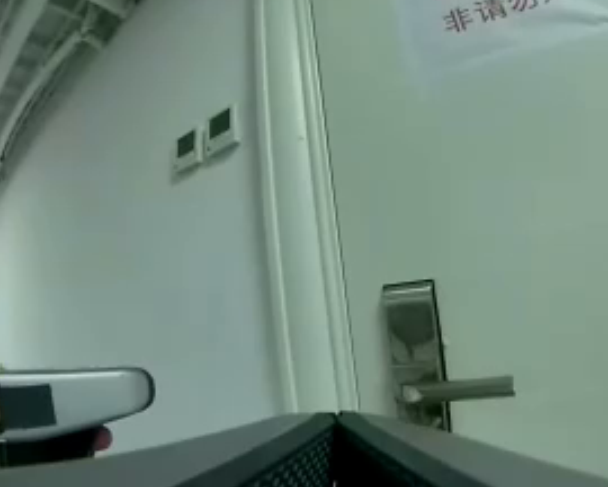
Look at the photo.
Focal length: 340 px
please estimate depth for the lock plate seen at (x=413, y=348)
39.8 centimeters.
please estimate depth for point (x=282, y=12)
57.0 centimeters.
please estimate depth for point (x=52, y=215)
131.4 centimeters.
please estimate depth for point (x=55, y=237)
127.1 centimeters.
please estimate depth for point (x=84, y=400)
14.4 centimeters.
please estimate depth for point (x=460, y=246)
38.3 centimeters.
